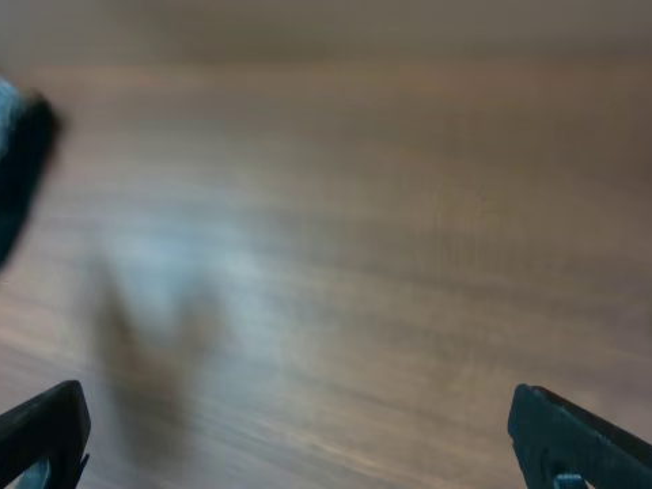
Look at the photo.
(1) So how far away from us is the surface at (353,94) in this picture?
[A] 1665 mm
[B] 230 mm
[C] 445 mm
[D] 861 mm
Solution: C
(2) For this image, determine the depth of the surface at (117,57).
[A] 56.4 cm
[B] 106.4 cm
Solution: A
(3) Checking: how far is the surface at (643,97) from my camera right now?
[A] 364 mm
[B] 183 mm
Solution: A
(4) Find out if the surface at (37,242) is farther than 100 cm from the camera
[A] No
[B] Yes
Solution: A
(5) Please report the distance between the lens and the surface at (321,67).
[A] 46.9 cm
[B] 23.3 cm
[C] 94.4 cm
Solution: A
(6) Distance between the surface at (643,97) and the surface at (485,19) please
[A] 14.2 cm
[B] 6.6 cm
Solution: A
